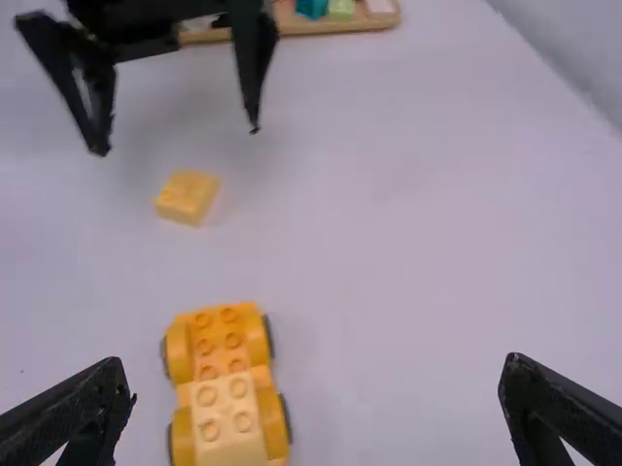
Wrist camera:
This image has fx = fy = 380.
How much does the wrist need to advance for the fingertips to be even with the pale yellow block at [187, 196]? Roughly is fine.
Estimated 19 centimeters.
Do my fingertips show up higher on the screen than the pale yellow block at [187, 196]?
No.
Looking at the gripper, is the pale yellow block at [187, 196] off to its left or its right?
Hmm, left.
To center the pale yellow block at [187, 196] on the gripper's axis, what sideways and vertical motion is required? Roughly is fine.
It's 9 centimeters left and 2 centimeters down in the gripper's frame.
